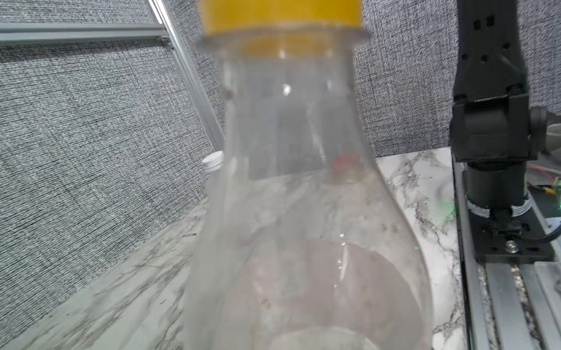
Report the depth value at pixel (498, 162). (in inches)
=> 10.1 in, roughly.
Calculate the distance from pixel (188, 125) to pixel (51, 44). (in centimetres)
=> Around 31.1 cm, point to point.
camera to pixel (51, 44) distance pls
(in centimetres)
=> I'd say 62.1 cm.
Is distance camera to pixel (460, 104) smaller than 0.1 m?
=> no
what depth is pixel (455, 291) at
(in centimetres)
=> Roughly 22.9 cm from the viewpoint.
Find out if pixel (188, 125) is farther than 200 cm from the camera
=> no
